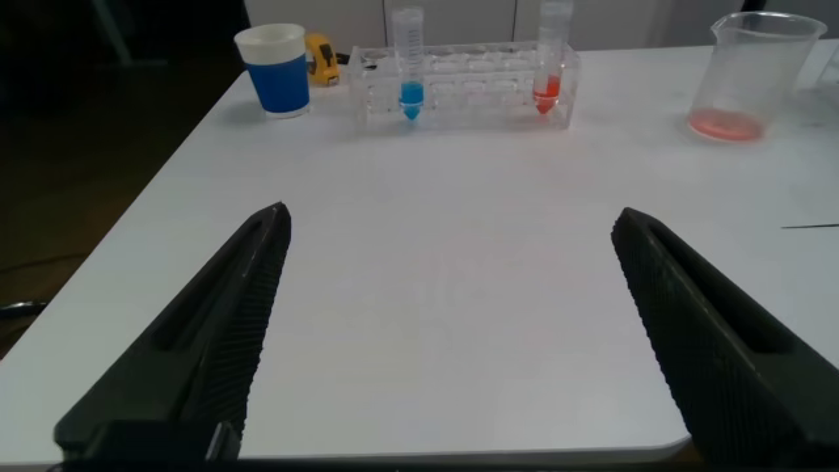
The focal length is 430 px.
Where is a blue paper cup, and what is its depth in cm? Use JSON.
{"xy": [269, 43], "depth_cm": 45.0}
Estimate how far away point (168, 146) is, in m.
2.022
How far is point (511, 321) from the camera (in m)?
0.275
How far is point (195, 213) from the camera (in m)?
0.379
